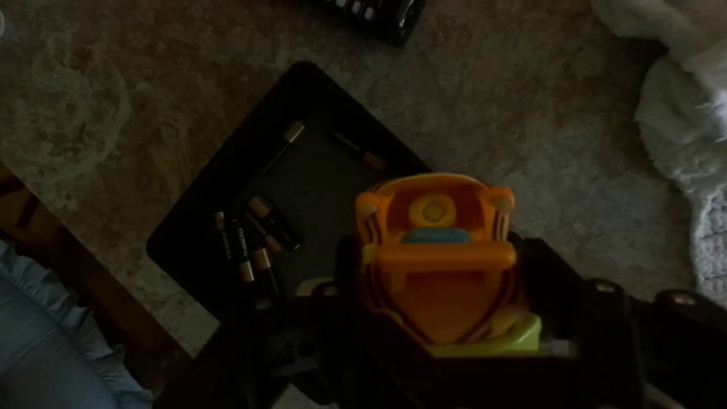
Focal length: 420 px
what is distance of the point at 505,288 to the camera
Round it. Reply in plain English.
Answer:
It's about 15 cm away.
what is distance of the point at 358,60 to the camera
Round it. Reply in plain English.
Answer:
It's about 31 cm away.
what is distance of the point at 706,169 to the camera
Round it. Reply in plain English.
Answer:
It's about 27 cm away.
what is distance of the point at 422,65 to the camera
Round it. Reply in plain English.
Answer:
It's about 30 cm away.
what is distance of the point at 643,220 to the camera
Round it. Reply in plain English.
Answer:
It's about 31 cm away.
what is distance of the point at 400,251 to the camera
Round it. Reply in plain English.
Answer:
It's about 14 cm away.
